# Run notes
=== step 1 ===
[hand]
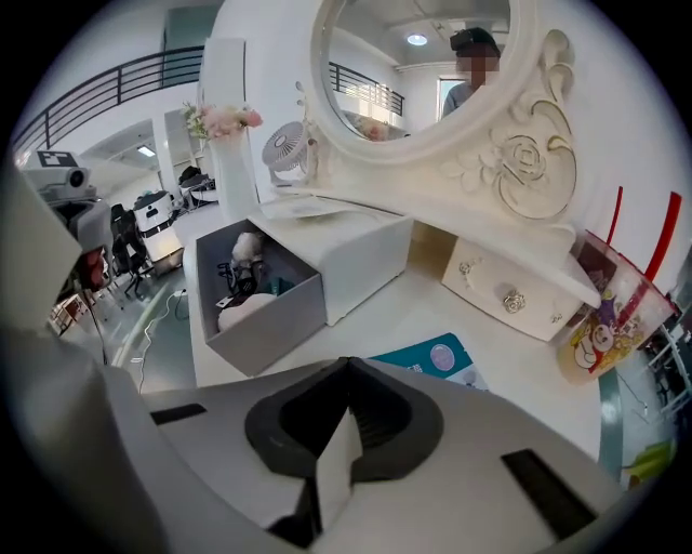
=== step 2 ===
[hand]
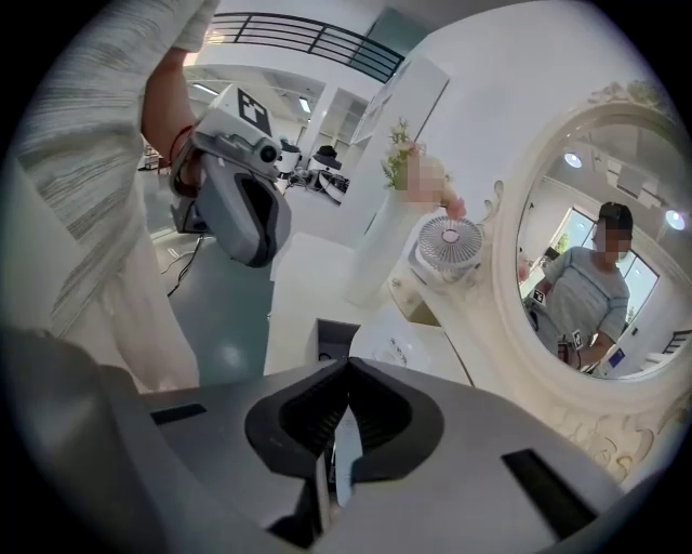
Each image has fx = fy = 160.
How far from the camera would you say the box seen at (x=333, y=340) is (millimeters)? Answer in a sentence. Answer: Measured from the camera, the box seen at (x=333, y=340) is 236mm away.
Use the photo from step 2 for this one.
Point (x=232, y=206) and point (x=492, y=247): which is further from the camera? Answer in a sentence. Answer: Ranking point (x=232, y=206) and point (x=492, y=247) by depth, the farther comes out as point (x=492, y=247).
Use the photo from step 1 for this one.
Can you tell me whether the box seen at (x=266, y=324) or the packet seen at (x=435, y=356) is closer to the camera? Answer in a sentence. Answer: From the camera's viewpoint, the closer of the box seen at (x=266, y=324) and the packet seen at (x=435, y=356) is the box.
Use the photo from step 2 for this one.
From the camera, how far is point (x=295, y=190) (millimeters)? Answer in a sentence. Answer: From where the picture was taken, point (x=295, y=190) is about 1014mm away.
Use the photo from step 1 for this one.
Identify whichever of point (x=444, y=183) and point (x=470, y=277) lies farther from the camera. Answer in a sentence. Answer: Between point (x=470, y=277) and point (x=444, y=183), the one that lies farther from the camera is point (x=444, y=183).
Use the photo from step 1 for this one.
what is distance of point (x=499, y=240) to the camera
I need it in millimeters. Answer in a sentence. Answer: The estimated depth of point (x=499, y=240) from the camera is 141mm.
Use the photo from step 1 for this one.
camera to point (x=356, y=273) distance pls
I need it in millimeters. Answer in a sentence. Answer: The range from the camera to point (x=356, y=273) is 153mm.
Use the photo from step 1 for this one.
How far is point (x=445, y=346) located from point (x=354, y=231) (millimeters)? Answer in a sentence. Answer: The distance from point (x=445, y=346) to point (x=354, y=231) is 148mm.
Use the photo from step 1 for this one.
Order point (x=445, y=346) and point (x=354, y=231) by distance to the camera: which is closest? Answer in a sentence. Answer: Measured from the camera, the closer of point (x=445, y=346) and point (x=354, y=231) is point (x=445, y=346).
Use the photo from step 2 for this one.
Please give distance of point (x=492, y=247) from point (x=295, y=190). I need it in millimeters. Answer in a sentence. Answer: The 3D distance between point (x=492, y=247) and point (x=295, y=190) comes to 1127mm.
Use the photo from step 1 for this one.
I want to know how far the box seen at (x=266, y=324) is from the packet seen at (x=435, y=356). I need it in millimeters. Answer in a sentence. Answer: The estimated distance from the packet seen at (x=435, y=356) to the box seen at (x=266, y=324) is 146mm.
